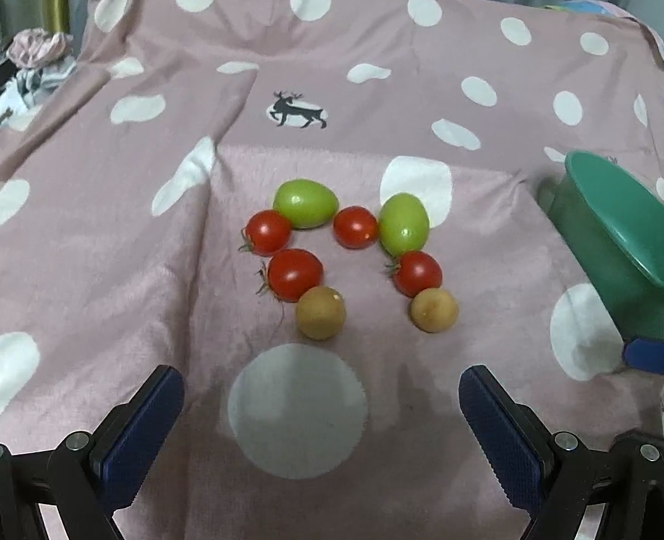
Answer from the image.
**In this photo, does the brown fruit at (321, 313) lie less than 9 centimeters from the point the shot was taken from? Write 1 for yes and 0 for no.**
0

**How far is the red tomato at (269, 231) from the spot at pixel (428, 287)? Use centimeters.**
Estimated: 10.1 centimeters.

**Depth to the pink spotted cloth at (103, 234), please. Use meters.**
About 0.202 meters.

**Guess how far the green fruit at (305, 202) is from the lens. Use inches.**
The camera is 8.7 inches from the green fruit at (305, 202).

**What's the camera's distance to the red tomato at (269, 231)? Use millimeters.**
I'd say 204 millimeters.

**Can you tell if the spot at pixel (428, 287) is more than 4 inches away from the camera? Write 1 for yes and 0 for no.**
1

